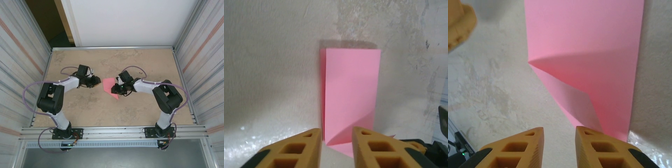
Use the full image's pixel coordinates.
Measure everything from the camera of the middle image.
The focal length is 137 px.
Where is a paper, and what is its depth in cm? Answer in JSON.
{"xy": [351, 94], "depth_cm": 16.2}
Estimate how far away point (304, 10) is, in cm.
11.2
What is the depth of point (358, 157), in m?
0.072
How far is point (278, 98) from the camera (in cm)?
11.2
